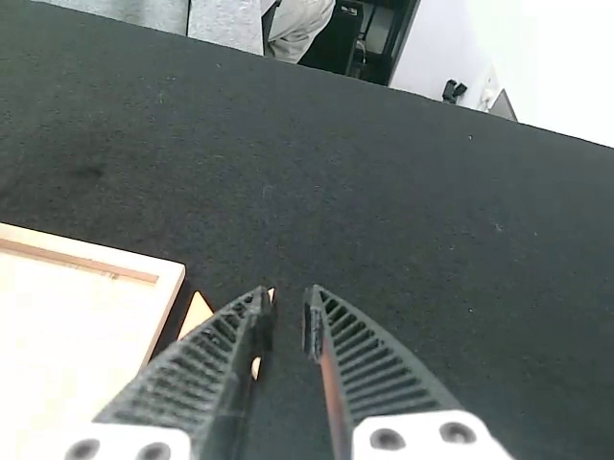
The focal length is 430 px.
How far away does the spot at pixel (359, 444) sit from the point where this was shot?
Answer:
The spot at pixel (359, 444) sits about 77 millimeters away.
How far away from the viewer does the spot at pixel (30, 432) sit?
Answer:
Around 172 millimeters.
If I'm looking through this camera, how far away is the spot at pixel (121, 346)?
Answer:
About 198 millimeters.
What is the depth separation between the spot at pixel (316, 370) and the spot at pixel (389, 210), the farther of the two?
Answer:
That's about 75 millimeters.
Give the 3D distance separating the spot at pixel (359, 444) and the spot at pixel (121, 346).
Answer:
153 millimeters
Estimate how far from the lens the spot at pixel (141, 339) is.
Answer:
200 millimeters.
